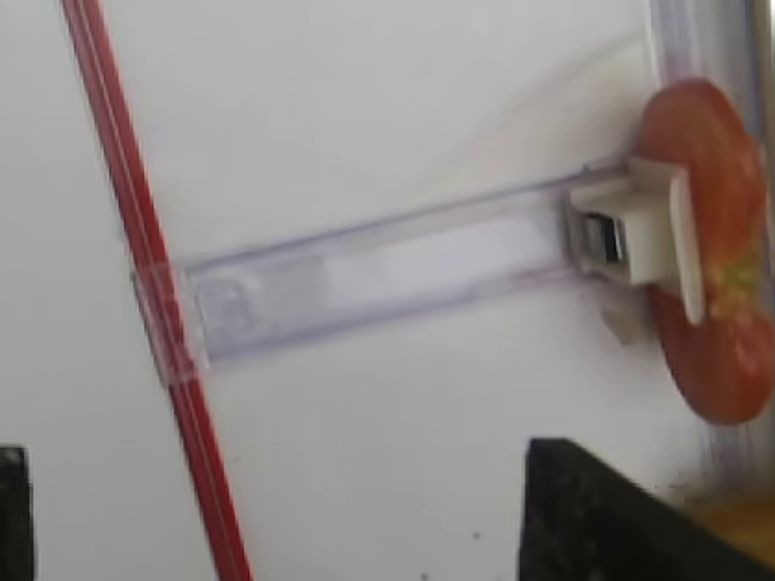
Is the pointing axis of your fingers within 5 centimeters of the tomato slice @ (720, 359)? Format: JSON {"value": false}
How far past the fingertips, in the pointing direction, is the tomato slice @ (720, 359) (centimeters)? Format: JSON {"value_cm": 11.0}
